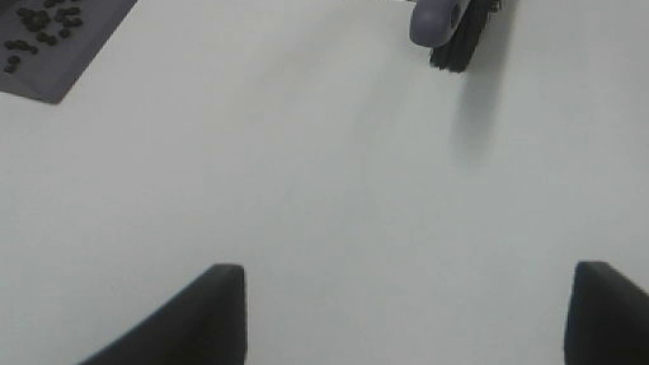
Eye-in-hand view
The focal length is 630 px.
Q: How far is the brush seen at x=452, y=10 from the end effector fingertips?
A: The distance from the fingertips to the brush seen at x=452, y=10 is 12.6 in.
